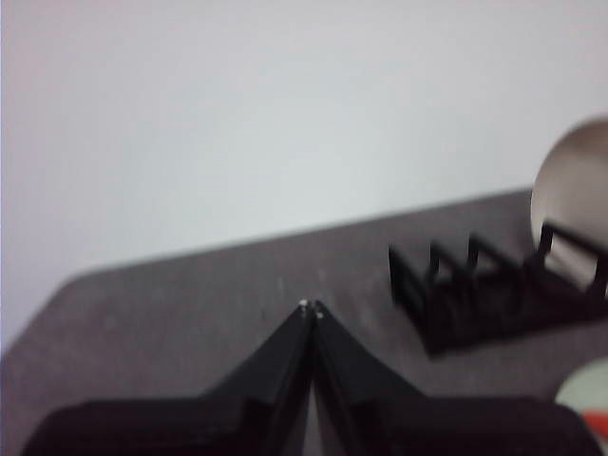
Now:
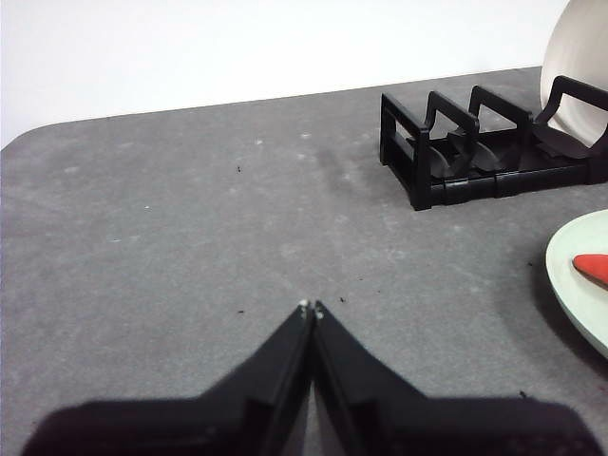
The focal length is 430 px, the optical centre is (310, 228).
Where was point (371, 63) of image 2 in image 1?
[377, 198]
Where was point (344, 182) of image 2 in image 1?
[361, 325]
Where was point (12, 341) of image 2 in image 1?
out of view
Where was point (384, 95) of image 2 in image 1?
[391, 248]
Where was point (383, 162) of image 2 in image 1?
[395, 304]
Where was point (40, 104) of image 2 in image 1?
[83, 256]
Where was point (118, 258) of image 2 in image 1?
hidden
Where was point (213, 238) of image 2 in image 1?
hidden
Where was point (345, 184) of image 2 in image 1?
[362, 328]
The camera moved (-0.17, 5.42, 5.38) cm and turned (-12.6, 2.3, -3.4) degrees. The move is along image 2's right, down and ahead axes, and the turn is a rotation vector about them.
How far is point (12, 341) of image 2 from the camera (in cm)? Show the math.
Same point in image 1: out of view, so can't triangulate
Estimated depth ≈ 30.0 cm
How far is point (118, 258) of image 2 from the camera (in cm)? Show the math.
Same point in image 1: hidden, so can't triangulate
Estimated depth ≈ 37.2 cm
